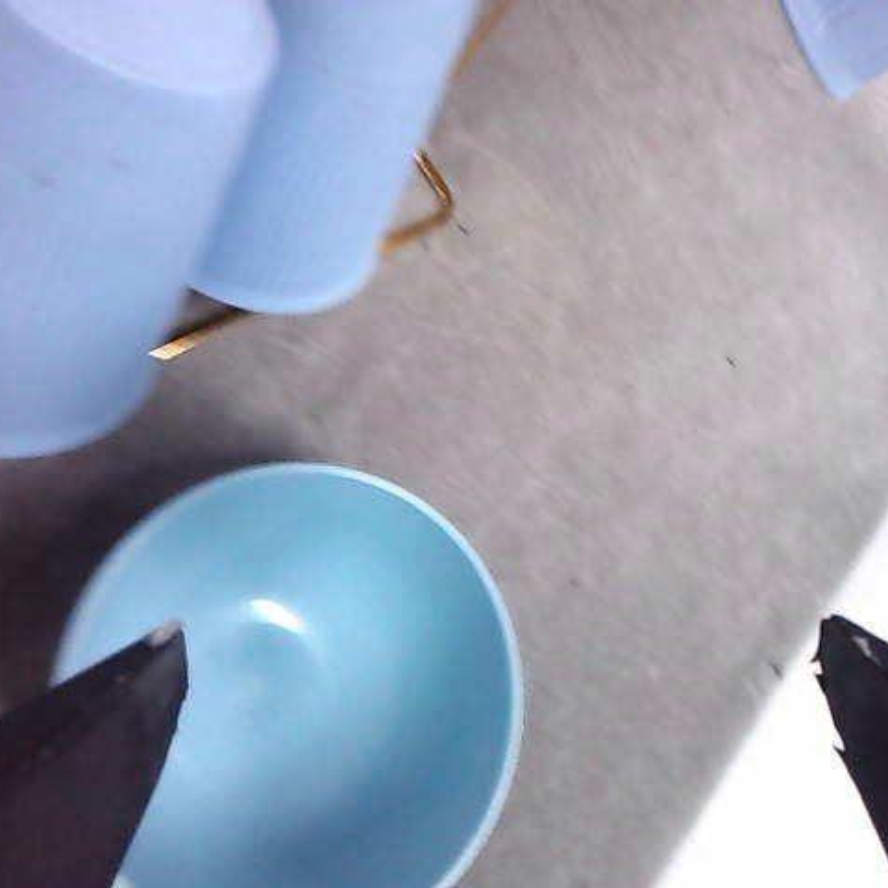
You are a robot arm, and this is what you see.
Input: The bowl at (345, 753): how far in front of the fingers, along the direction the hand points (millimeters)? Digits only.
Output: 99
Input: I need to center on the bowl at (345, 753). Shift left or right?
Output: left
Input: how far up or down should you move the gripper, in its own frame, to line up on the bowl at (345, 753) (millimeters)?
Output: down: 104
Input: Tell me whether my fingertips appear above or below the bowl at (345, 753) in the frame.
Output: above
